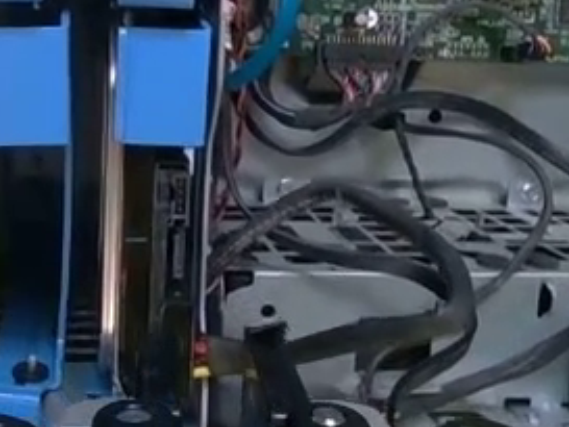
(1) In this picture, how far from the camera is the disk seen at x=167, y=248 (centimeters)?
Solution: About 19.4cm
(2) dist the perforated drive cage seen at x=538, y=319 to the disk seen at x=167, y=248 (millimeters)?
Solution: About 142mm
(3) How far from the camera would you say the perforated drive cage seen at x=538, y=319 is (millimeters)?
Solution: About 285mm
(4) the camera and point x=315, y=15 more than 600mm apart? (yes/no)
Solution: No
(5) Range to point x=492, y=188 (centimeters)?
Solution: About 37.1cm
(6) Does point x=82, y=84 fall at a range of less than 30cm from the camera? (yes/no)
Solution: Yes
